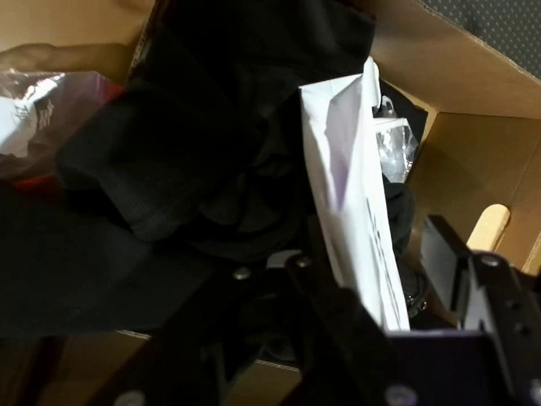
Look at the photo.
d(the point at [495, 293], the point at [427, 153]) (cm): 53.6
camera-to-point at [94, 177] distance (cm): 25.1
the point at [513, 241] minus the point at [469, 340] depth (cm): 31.9
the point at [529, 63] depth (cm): 137.5
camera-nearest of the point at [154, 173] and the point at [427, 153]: point at [154, 173]
